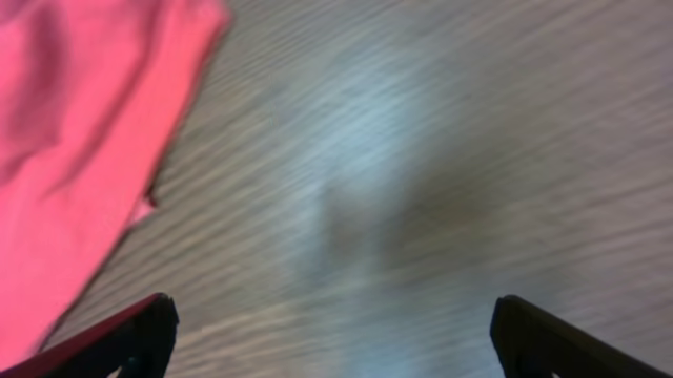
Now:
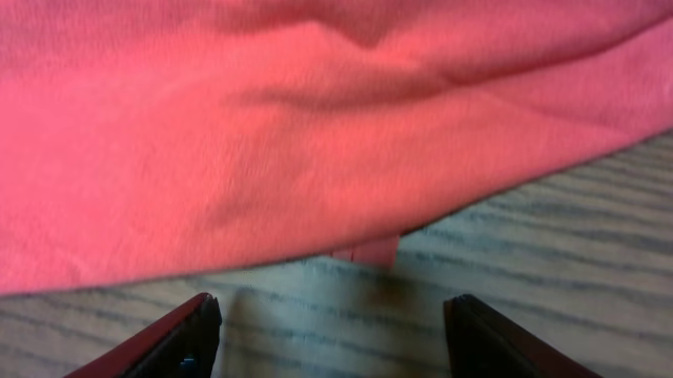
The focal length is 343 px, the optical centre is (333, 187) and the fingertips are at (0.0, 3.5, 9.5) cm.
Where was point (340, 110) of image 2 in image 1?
[77, 175]
